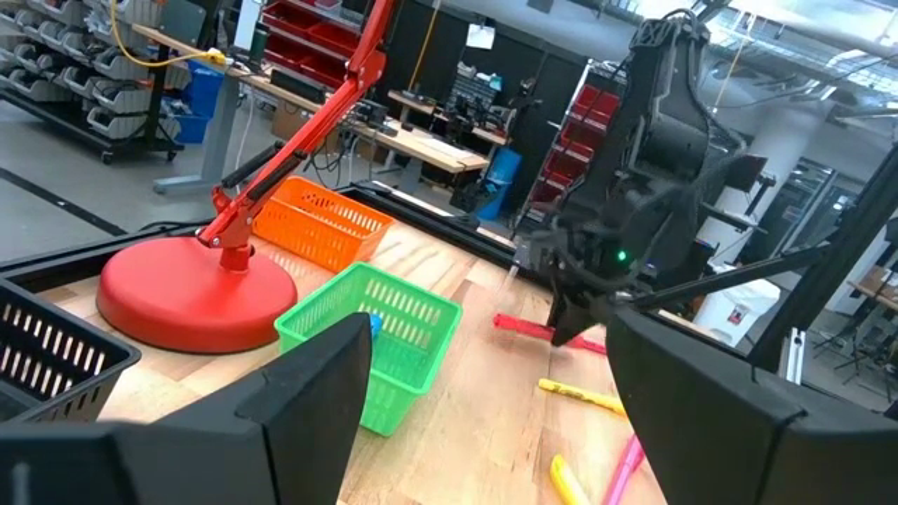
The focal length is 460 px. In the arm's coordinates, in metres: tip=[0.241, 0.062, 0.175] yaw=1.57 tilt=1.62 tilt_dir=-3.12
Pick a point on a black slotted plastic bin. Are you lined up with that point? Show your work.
Black slotted plastic bin: pixel (63, 359)
Where the gripper would land if lowered vertically: below the image
Offset right in the image ~ -0.181 m
Offset up in the image ~ 0.120 m
Image right, in the arm's axes = (cos(yaw), sin(yaw)) = (cos(1.57), sin(1.57)) = (0.001, 1.000)
Image up, in the arm's axes = (-sin(yaw), cos(yaw)) = (-1.000, 0.001)
Move = offset right * image right + offset up * image up = -0.181 * (0.001, 1.000) + 0.120 * (-1.000, 0.001) = (-0.120, -0.181) m
New position = tip + move = (0.241, 0.062) + (-0.120, -0.181) = (0.121, -0.119) m
Length of the move = sqrt((-0.120)**2 + (-0.181)**2) = 0.217 m
Lined up (within 0.02 m)? 0.217 >= 0.02, so no
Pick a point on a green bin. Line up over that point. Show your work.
Green bin: pixel (418, 314)
Where the gripper would land if lowered vertically: below the image
Offset right in the image ~ 0.008 m
Offset up in the image ~ 0.304 m
Image right, in the arm's axes = (cos(yaw), sin(yaw)) = (cos(1.57), sin(1.57)) = (0.001, 1.000)
Image up, in the arm's axes = (-sin(yaw), cos(yaw)) = (-1.000, 0.001)
Move = offset right * image right + offset up * image up = 0.008 * (0.001, 1.000) + 0.304 * (-1.000, 0.001) = (-0.304, 0.008) m
New position = tip + move = (0.241, 0.062) + (-0.304, 0.008) = (-0.063, 0.070) m
Length of the move = sqrt((-0.304)**2 + 0.008**2) = 0.304 m
Lined up before moving (within 0.02 m)? 0.304 >= 0.02, so no
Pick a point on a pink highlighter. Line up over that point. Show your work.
Pink highlighter: pixel (632, 458)
Where the gripper would land if lowered vertically: below the image
Offset right in the image ~ 0.231 m
Offset up in the image ~ 0.239 m
Image right, in the arm's axes = (cos(yaw), sin(yaw)) = (cos(1.57), sin(1.57)) = (0.001, 1.000)
Image up, in the arm's axes = (-sin(yaw), cos(yaw)) = (-1.000, 0.001)
Move = offset right * image right + offset up * image up = 0.231 * (0.001, 1.000) + 0.239 * (-1.000, 0.001) = (-0.239, 0.231) m
New position = tip + move = (0.241, 0.062) + (-0.239, 0.231) = (0.002, 0.293) m
Length of the move = sqrt((-0.239)**2 + 0.231**2) = 0.332 m
Lined up before moving (within 0.02 m)? 0.332 >= 0.02, so no
